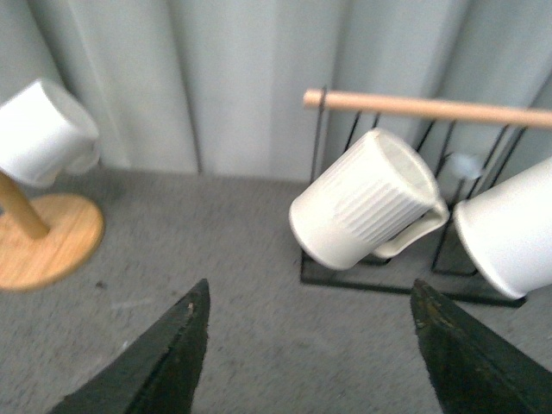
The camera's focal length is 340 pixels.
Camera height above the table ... 0.31 meters
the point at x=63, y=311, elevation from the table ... 0.00 meters
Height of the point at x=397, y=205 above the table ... 0.14 meters
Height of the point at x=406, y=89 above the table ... 0.13 meters
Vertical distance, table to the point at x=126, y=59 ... 0.16 meters
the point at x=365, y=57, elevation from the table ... 0.16 meters
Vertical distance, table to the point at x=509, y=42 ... 0.18 meters
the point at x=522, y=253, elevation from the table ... 0.11 meters
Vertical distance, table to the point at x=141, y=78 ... 0.14 meters
